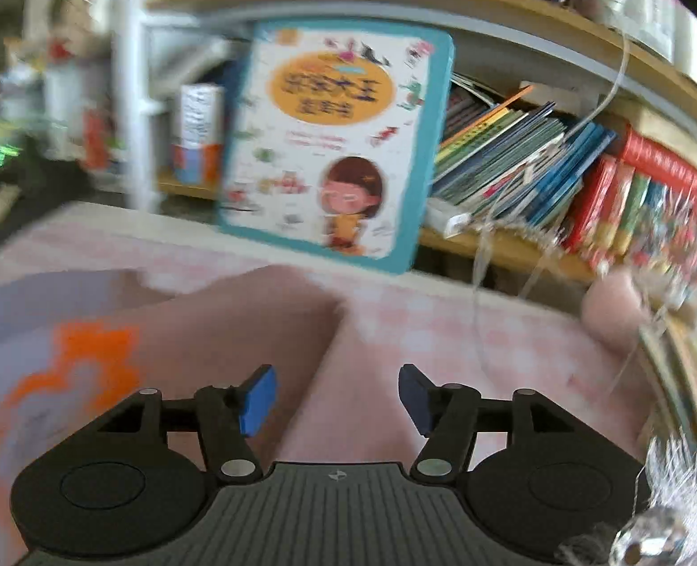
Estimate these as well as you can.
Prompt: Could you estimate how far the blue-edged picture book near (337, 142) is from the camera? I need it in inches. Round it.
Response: about 13 inches

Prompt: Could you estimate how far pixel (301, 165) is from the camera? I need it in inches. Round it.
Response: about 14 inches

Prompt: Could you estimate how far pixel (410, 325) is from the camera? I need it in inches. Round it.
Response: about 12 inches

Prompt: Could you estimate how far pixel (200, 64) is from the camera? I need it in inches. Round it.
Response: about 13 inches

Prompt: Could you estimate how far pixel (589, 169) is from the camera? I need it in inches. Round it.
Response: about 13 inches

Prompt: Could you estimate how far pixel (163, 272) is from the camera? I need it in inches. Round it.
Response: about 12 inches

